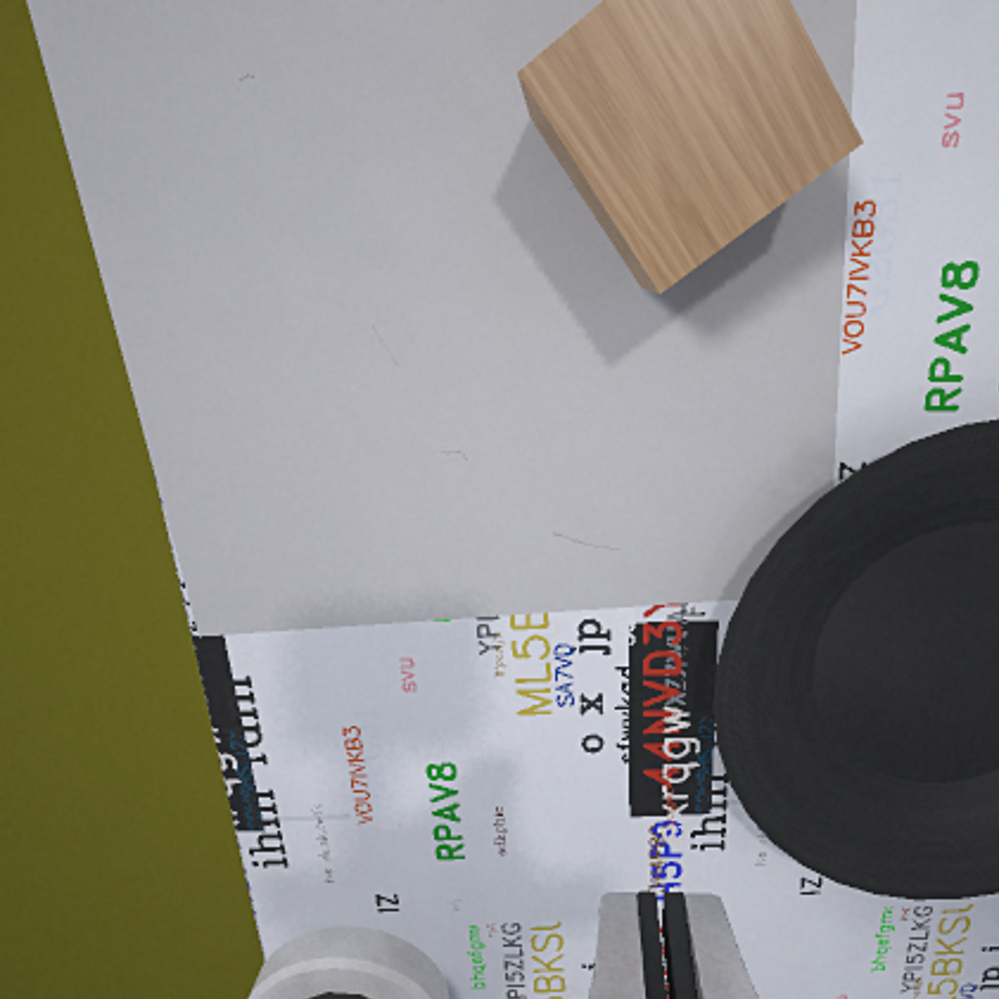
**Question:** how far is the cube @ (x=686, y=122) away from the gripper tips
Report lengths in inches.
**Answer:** 7.0

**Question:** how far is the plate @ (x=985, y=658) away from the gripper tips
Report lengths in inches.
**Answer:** 10.2

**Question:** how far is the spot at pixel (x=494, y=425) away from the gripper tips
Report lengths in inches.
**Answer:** 8.1

